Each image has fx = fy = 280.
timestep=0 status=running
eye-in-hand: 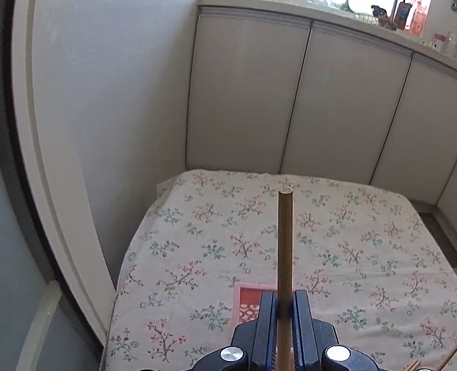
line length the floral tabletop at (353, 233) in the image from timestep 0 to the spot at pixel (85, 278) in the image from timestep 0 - 478 mm
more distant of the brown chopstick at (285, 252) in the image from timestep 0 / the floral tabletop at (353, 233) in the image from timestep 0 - The floral tabletop
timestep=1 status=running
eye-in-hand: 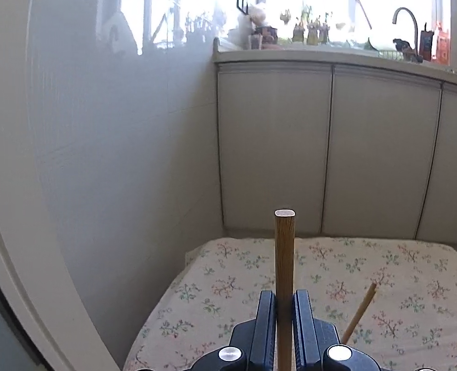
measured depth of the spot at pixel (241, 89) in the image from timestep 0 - 1021 mm
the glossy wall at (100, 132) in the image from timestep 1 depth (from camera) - 456 mm
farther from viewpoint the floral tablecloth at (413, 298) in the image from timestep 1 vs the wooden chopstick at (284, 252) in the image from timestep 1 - The floral tablecloth
